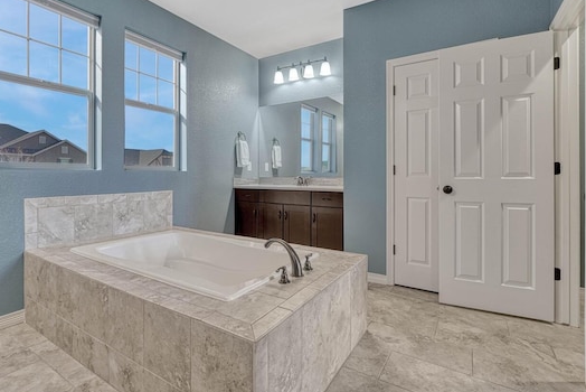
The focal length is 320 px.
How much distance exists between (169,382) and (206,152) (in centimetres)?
269

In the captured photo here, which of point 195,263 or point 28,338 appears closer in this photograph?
point 28,338

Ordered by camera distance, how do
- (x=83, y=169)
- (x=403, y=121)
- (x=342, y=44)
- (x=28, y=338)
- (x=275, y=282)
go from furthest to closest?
(x=342, y=44) > (x=403, y=121) > (x=83, y=169) > (x=28, y=338) > (x=275, y=282)

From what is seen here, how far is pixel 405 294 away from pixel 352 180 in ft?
3.57

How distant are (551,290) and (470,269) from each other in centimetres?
47

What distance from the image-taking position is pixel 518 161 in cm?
238

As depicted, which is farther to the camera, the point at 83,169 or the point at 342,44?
the point at 342,44

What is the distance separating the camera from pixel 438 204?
267 cm

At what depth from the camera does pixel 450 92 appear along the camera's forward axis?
8.31 ft

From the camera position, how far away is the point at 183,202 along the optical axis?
3.35m

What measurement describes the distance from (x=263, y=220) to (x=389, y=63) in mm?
2145

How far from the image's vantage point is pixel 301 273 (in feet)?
5.47

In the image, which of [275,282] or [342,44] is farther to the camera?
[342,44]

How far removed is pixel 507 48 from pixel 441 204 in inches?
46.8

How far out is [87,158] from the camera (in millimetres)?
2522

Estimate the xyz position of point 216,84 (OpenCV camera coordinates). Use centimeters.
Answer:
(-91, -131, 368)

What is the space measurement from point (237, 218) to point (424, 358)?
2.72 meters

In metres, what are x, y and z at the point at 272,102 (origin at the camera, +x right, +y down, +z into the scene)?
(-0.29, -1.27, 4.30)

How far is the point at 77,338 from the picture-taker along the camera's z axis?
170 cm

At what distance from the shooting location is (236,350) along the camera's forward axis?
1.09 metres

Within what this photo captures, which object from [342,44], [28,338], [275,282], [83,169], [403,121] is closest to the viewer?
[275,282]

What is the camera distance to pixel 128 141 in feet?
9.51

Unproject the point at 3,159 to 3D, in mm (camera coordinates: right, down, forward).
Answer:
(-1956, -245, 2022)
